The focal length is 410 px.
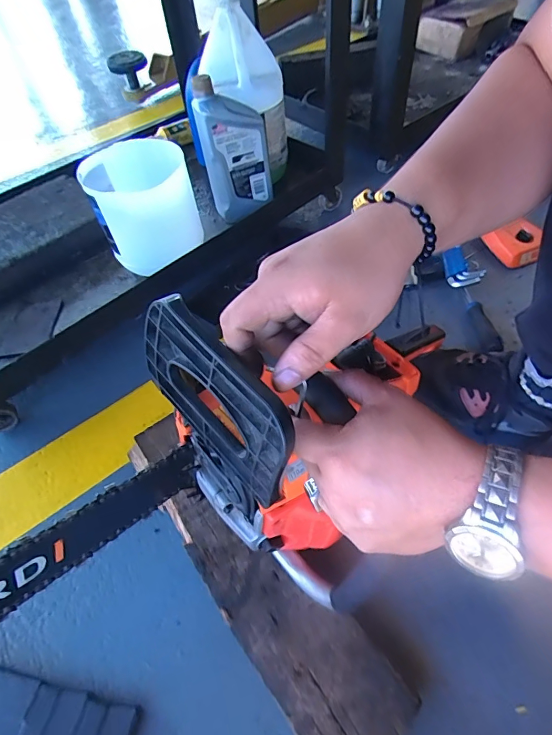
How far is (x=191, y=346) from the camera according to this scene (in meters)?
0.278

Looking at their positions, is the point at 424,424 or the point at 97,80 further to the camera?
the point at 97,80

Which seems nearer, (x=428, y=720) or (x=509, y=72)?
(x=509, y=72)

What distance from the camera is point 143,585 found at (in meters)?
0.486

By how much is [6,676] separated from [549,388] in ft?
2.123

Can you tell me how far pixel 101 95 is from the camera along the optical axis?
4.606 ft

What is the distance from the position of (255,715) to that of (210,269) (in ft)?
1.961

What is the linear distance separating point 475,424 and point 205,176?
710mm

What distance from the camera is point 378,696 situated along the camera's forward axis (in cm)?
38.0

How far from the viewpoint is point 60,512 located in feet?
1.762

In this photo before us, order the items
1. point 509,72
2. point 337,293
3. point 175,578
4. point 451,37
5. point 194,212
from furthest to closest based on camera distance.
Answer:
point 451,37, point 194,212, point 175,578, point 509,72, point 337,293

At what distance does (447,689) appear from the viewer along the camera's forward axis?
416mm

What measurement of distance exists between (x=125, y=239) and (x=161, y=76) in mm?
1002

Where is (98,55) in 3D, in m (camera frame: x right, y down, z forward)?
(-0.692, -1.217, 1.615)

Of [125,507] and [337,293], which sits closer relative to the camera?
[337,293]

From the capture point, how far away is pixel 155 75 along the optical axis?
1298 mm

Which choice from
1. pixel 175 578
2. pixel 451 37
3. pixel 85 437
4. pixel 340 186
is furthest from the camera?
pixel 451 37

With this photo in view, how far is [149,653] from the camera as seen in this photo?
443mm

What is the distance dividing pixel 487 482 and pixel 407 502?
1.72 inches

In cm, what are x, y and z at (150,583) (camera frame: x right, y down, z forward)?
(-14.8, 25.4, 48.7)

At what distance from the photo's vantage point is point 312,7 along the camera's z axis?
1573 millimetres

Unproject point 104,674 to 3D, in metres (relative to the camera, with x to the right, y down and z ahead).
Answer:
(-0.178, 0.321, 0.432)

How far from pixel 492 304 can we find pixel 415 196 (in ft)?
1.713
